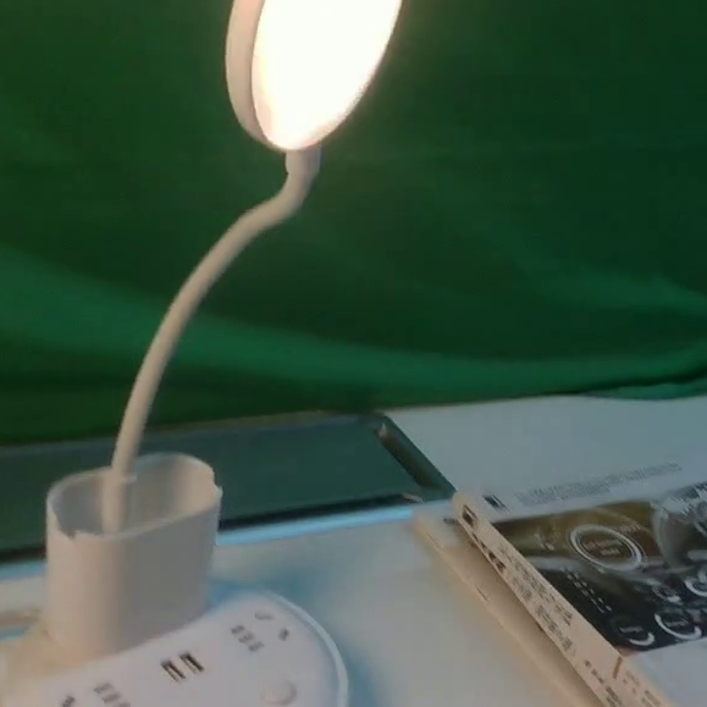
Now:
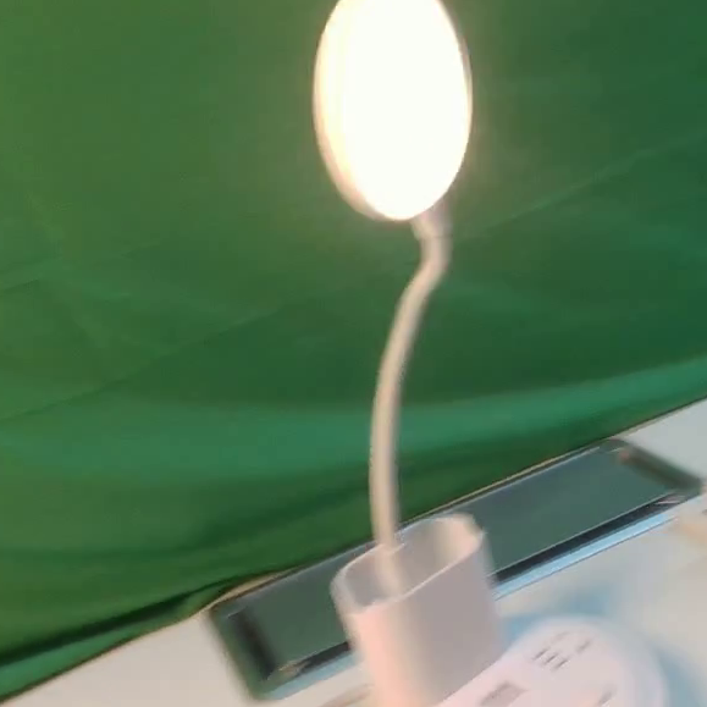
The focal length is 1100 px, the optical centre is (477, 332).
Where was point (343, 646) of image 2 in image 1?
[29, 552]
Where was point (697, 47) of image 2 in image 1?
[596, 66]
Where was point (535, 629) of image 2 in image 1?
[239, 600]
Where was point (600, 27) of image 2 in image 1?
[513, 10]
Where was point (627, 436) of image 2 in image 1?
[391, 415]
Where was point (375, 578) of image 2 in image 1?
[94, 506]
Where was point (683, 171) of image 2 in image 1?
[538, 180]
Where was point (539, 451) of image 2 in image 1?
[301, 401]
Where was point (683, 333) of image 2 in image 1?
[480, 333]
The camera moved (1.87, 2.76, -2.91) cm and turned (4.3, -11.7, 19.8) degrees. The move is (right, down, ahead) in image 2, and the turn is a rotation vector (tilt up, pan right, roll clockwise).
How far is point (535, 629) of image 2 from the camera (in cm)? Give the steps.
Match in image 1: (239, 600)
Lens distortion: small
Corrected for the turn = (239, 600) rotated by (-4.3, 11.7, -19.8) degrees = (579, 711)
Disparity in y = 711 - 629 = 82 px
Pixels from centre = 711 - 332 = 379 px
Depth = (focal length · move down - pixels from centre · move ahead) / disparity = (1100 · 2.76 - 379 · (-2.91)) / 82 = (3036 - (-1102.89)) / 82 = 4138.89 / 82 = 50.5 cm
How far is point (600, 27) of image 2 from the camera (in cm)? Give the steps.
Match in image 1: (513, 10)
Lens distortion: small
Corrected for the turn = (513, 10) rotated by (-4.3, 11.7, -19.8) degrees = (637, 60)
Disparity in x = 637 - 600 = 37 px
Pixels from centre = 637 - 477 = 160 px
Depth = (focal length · move right - pixels from centre · move ahead) / disparity = (1100 · 1.87 - 160 · (-2.91)) / 37 = (2057 - (-465.6)) / 37 = 2522.6 / 37 = 68.2 cm
